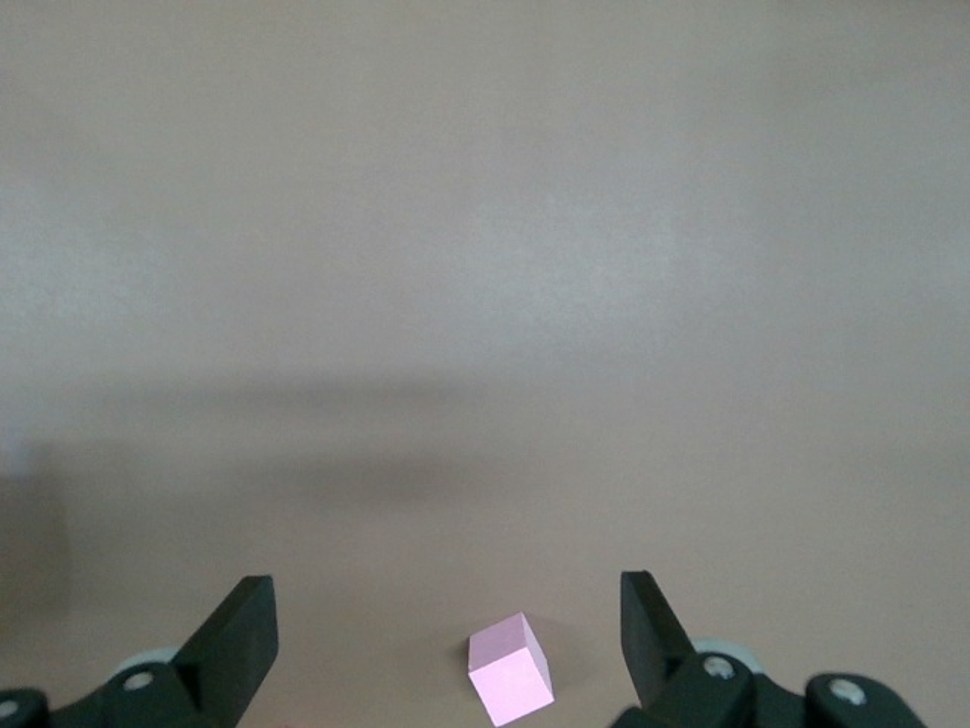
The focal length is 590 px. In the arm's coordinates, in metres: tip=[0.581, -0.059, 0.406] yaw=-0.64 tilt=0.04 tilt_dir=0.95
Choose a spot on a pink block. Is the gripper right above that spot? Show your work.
Pink block: at (506, 660)
Spot straight below the gripper: (474, 397)
Offset right in the picture ≈ 0.028 m
Offset up in the picture ≈ -0.233 m
Picture right, in the arm's axes = (cos(yaw), sin(yaw)) = (cos(-0.64), sin(-0.64)) = (0.802, -0.597)
Picture up, in the arm's axes = (-sin(yaw), cos(yaw)) = (0.597, 0.802)
Move = offset right · picture right + offset up · picture up = 0.028 · (0.802, -0.597) + (-0.233) · (0.597, 0.802) = (-0.117, -0.204) m
Target = tip + move = (0.581, -0.059) + (-0.117, -0.204) = (0.464, -0.263) m
Distance to move = √((-0.117)² + (-0.204)²) = 0.235 m
Lined up (within 0.02 m)? 0.235 ≥ 0.02, so no
